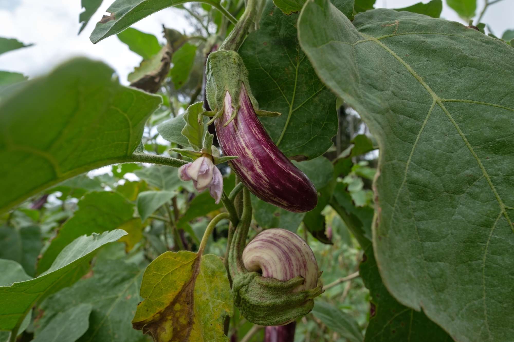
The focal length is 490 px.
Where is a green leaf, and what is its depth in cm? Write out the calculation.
Pixel: (89, 222)
Edge pixels: (37, 264), (122, 197)
Size in the image = sqrt((122 - 37)^2 + (264 - 197)^2) = 108 px
True size: about 14.9 cm
Depth = focal length * true size / size in the image = 490 * 14.9 / 108 = 67.6 cm
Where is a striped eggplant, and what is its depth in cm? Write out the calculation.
Pixel: (253, 138)
Edge pixels: (209, 55), (297, 212)
Size in the image = sqrt((297 - 209)^2 + (212 - 55)^2) = 180 px
True size: about 13.0 cm
Depth = focal length * true size / size in the image = 490 * 13.0 / 180 = 35.4 cm
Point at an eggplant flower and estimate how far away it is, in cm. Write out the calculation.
Pixel: (203, 176)
Edge pixels: (186, 164), (222, 191)
Size in the image = sqrt((222 - 186)^2 + (191 - 164)^2) = 45 px
True size: about 3.1 cm
Depth = focal length * true size / size in the image = 490 * 3.1 / 45 = 33.8 cm
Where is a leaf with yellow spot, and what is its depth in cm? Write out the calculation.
Pixel: (184, 299)
Edge pixels: (132, 325), (226, 276)
Size in the image = sqrt((226 - 132)^2 + (325 - 276)^2) = 106 px
True size: about 8.4 cm
Depth = focal length * true size / size in the image = 490 * 8.4 / 106 = 38.8 cm
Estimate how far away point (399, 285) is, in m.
0.274
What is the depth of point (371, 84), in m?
0.334
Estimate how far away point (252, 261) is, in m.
0.383
